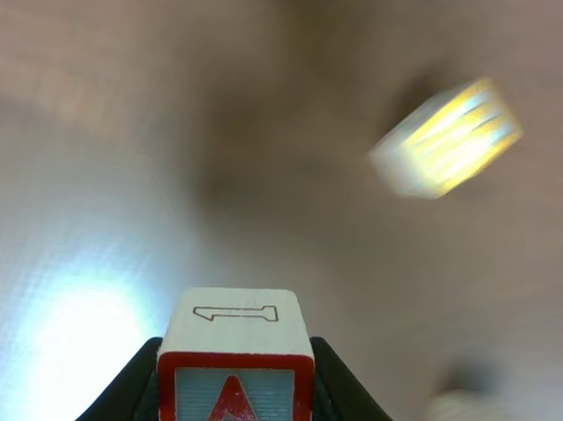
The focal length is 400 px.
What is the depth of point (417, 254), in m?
0.20
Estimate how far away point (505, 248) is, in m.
0.21
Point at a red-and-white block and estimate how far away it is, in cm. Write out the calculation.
Location: (235, 356)
Edges: (157, 363), (314, 363)
Size in the image = 314 - 157 = 157 px
Real size ≈ 2.9 cm
Distance from the camera = focal length · real size / size in the image = 400 · 2.9 / 157 = 7.4 cm
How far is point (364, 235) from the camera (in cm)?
20.1
